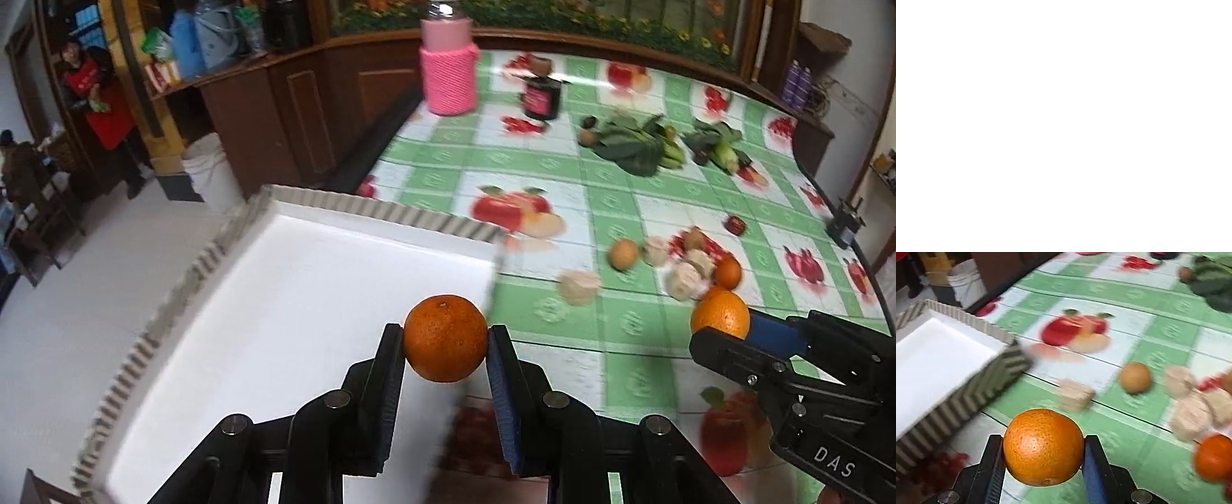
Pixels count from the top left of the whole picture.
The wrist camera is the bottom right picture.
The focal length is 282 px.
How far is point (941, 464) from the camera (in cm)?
23.1
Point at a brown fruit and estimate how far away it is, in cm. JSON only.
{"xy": [1136, 377], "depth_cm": 22.1}
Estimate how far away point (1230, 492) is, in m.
0.137
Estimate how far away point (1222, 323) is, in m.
0.262
